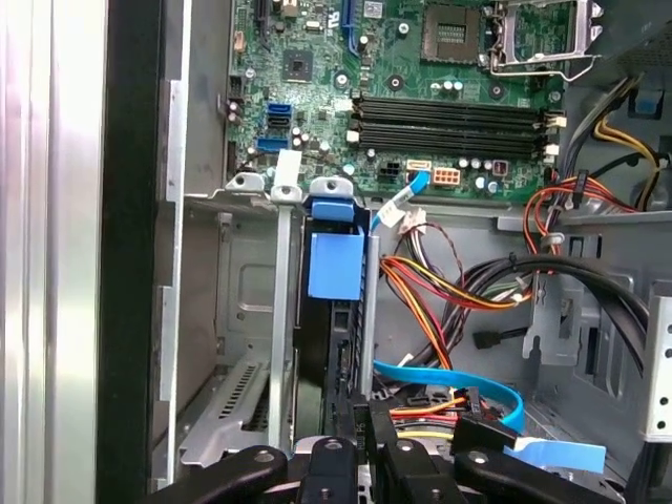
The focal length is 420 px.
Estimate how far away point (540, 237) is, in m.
0.307
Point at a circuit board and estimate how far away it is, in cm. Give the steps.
Pixel: (307, 58)
Endpoints: (229, 87), (560, 104)
Apparent size = √((560 − 229)² + (104 − 87)²) = 331 px
True size ≈ 24.2 cm
Distance = focal length × true size ÷ apparent size = 420 × 24.2 ÷ 331 = 30.7 cm
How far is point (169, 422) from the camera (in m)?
0.159
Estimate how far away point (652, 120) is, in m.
0.315
